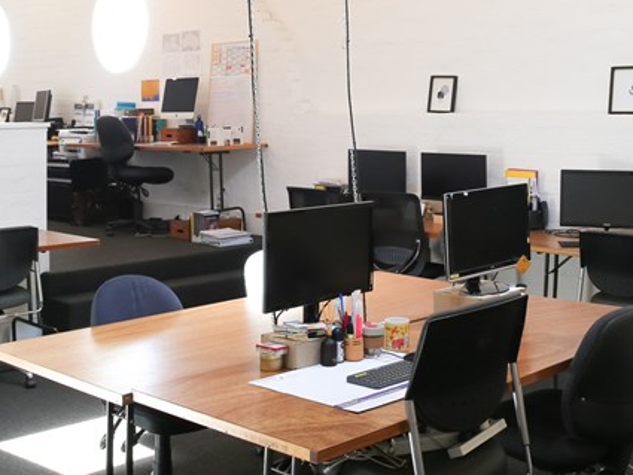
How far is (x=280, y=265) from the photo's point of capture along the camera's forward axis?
323 centimetres

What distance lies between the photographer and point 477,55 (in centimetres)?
688

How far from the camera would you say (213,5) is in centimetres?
876

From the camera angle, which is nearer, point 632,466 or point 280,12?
point 632,466

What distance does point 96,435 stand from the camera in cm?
471

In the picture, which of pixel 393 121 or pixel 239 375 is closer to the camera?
pixel 239 375

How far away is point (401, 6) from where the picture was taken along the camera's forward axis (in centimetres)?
732

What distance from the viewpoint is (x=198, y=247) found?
7933 millimetres

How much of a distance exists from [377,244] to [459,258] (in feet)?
8.35

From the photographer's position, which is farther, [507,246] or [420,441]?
[507,246]

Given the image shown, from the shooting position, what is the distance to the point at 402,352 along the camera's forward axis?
128 inches

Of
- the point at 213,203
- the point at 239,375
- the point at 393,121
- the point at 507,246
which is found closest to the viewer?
the point at 239,375

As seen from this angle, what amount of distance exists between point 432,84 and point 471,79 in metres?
0.32

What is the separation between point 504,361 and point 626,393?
48 centimetres

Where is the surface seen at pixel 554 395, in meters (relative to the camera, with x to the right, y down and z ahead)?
(0.84, 0.55, 3.61)

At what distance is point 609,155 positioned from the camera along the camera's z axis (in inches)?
241

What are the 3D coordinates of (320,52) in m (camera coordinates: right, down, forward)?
(0.03, -1.43, 7.94)

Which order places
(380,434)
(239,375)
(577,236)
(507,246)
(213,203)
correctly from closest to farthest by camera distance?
(380,434) → (239,375) → (507,246) → (577,236) → (213,203)

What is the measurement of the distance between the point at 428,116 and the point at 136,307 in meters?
3.70

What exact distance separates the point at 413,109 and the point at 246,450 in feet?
11.4

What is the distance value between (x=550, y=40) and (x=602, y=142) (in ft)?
2.53

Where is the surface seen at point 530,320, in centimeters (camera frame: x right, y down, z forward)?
(79, 31, 380)

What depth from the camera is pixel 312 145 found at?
8.06m
